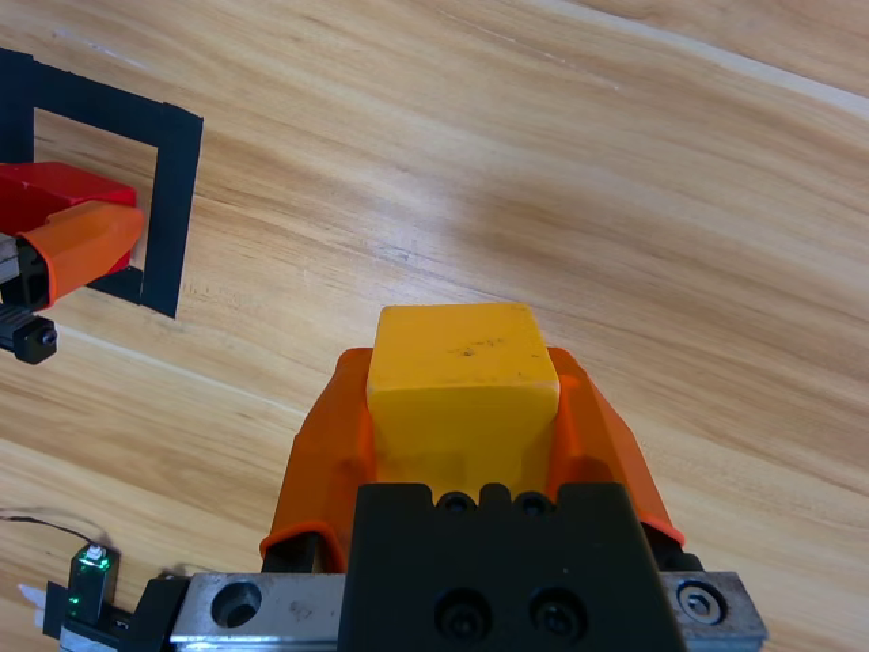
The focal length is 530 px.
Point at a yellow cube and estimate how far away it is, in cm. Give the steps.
Position in the image: (463, 379)
Edge pixels: (368, 405), (557, 398)
Size in the image = √((557 - 368)² + (405 - 398)²) = 189 px
True size ≈ 4.1 cm
Depth = focal length × true size / size in the image = 530 × 4.1 / 189 = 11.5 cm
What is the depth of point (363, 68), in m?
0.222
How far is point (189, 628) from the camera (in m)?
0.075
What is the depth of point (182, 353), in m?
0.284
